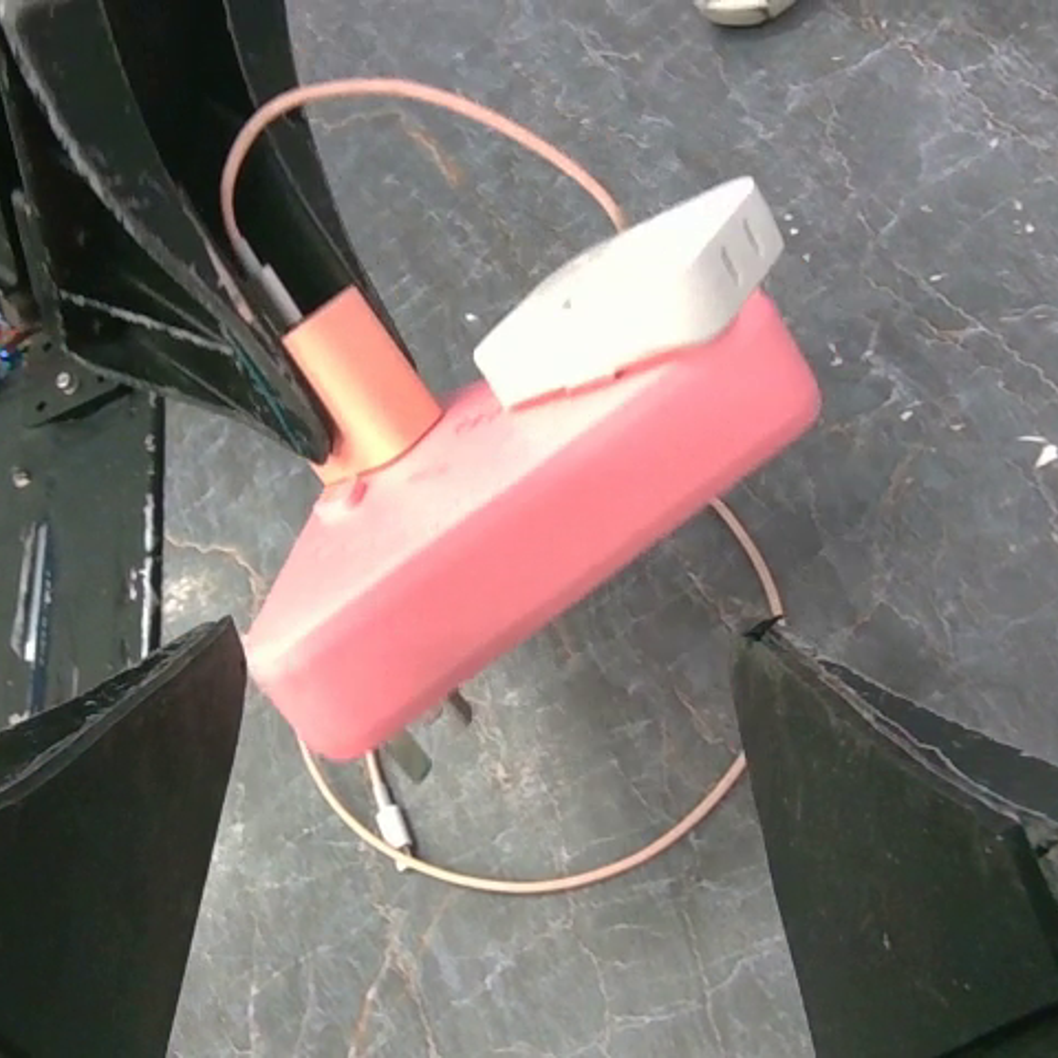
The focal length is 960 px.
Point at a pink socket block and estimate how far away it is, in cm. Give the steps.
Position in the image: (450, 549)
Edges: (260, 686), (774, 307)
Size in pixels = √((774 − 260)² + (686 − 307)²) = 639 px
True size ≈ 13.1 cm
Depth = focal length × true size ÷ size in pixels = 960 × 13.1 ÷ 639 = 19.7 cm
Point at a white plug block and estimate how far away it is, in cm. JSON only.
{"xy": [646, 296], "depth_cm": 19.1}
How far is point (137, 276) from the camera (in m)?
0.244
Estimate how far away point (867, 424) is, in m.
0.309
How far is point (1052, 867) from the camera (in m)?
0.065
